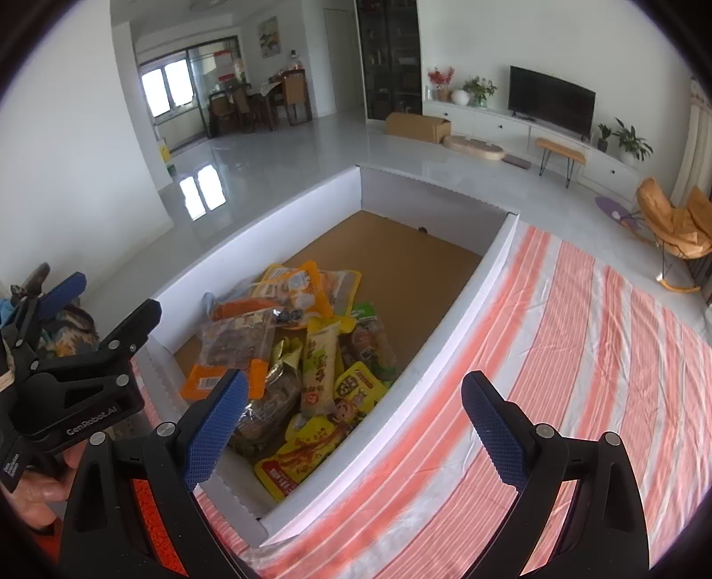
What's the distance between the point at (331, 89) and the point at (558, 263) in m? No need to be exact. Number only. 4.3
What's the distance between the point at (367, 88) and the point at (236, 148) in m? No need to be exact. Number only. 1.8
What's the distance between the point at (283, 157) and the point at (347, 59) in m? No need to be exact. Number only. 2.5
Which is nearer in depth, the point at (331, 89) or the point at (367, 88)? point at (367, 88)
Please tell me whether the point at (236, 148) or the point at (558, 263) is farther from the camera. point at (236, 148)
